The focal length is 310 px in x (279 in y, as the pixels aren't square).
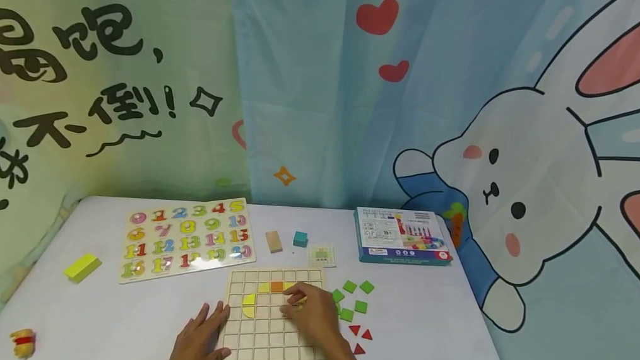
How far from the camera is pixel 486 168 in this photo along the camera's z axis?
29.09 inches

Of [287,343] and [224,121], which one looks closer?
[287,343]

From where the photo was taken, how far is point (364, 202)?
927mm

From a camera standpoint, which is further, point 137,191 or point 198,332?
point 137,191

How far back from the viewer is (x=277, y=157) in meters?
0.772

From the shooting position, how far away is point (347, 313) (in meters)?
0.654

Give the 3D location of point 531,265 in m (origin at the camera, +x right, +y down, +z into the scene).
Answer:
(0.391, 0.177, 0.584)

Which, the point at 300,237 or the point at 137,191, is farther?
the point at 137,191

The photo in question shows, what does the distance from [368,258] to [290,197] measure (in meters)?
0.292

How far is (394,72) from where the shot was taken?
634mm

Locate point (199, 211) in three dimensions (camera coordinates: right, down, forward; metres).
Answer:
(-0.312, 0.090, 0.801)

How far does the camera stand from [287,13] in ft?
1.698

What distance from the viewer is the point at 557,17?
1.764ft

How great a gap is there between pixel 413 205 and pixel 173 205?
66.9cm

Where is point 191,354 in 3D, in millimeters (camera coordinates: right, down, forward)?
(-212, 320, 499)

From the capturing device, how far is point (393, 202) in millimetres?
923

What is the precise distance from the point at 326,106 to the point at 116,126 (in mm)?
492

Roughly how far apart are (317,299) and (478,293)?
397 mm

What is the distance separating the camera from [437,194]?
2.875 ft

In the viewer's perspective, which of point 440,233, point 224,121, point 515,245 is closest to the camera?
point 515,245

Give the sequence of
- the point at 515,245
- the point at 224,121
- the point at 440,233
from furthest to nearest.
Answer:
1. the point at 440,233
2. the point at 224,121
3. the point at 515,245

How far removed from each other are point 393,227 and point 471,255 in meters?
0.194

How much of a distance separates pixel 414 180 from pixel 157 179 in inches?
27.80
